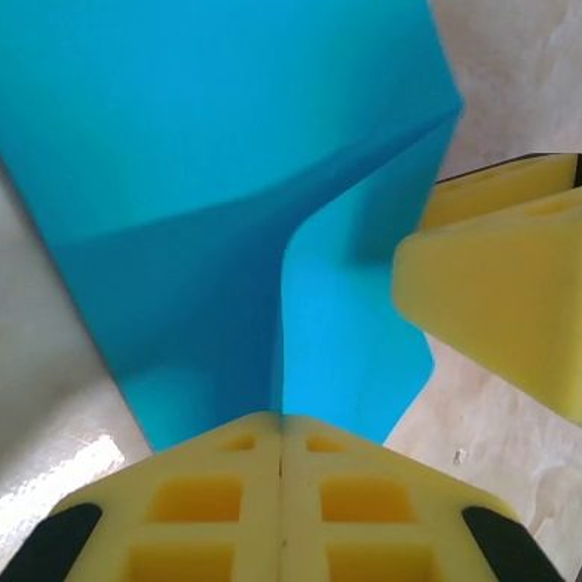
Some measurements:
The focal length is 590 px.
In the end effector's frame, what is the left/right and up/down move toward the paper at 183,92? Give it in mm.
left: 19, up: 47

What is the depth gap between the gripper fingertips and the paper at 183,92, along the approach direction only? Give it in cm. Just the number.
4.2

